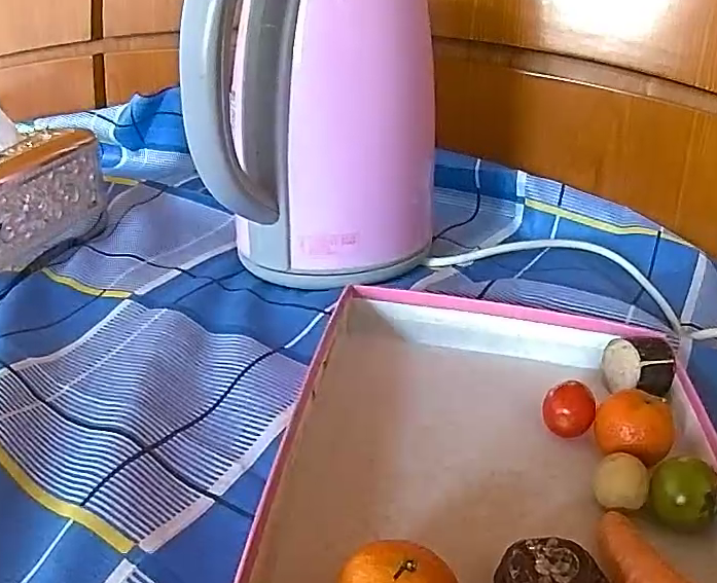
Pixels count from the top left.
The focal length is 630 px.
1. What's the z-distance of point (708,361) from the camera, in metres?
Approximately 0.336 metres.
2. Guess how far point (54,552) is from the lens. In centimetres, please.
Around 21.1 centimetres.
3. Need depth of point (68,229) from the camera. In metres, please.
0.500 metres.
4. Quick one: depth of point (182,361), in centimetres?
That's 33.9 centimetres.
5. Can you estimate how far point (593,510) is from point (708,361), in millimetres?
My estimate is 155 millimetres.
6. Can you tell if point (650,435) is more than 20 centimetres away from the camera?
Yes
